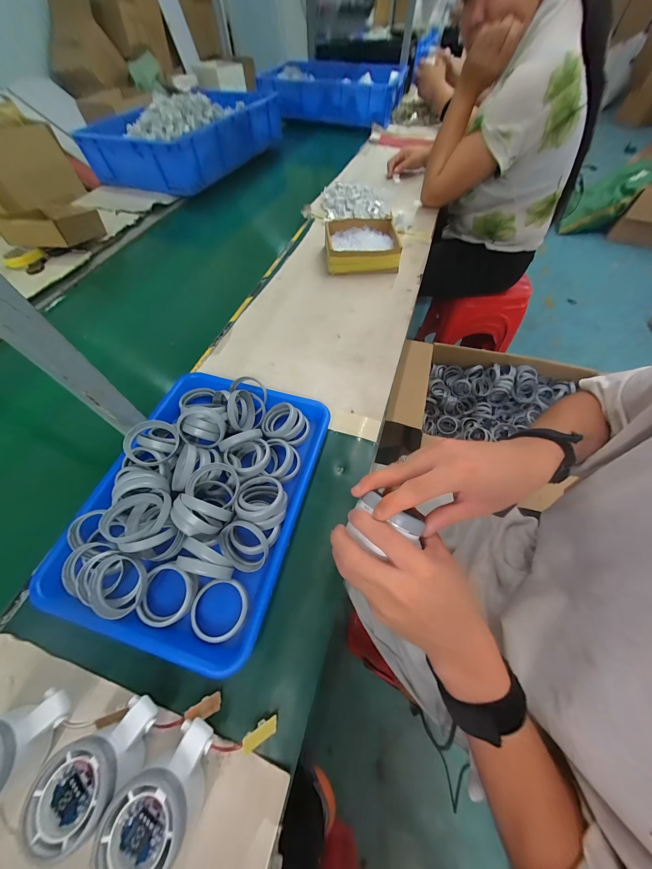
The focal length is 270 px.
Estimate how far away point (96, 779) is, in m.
0.192
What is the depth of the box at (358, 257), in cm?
64.0
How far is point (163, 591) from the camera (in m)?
0.282
